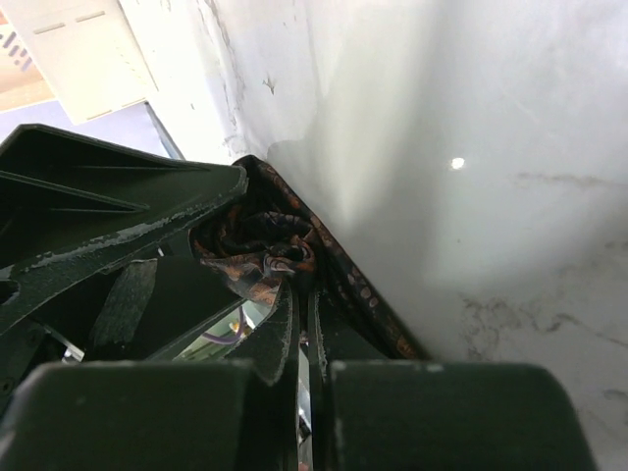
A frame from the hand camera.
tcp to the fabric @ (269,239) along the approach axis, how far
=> It's 11 mm.
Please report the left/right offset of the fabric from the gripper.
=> 14 mm to the left.
